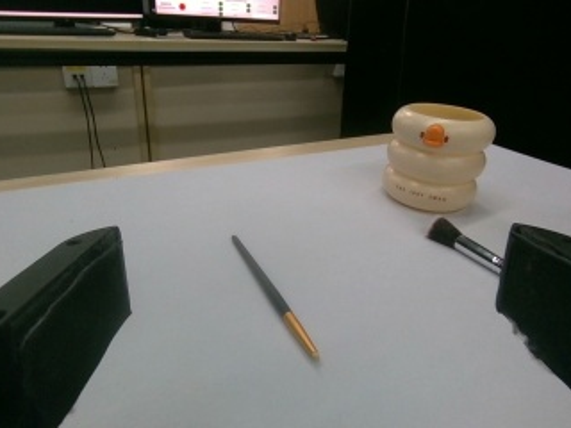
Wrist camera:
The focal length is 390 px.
* **lens-to-point 43,81 distance:** 1.24 m
* **nearest to cam (point 380,107|point 282,325):** Point 282,325
* **farther-by point 277,109 vs point 11,127:** 0.57 m
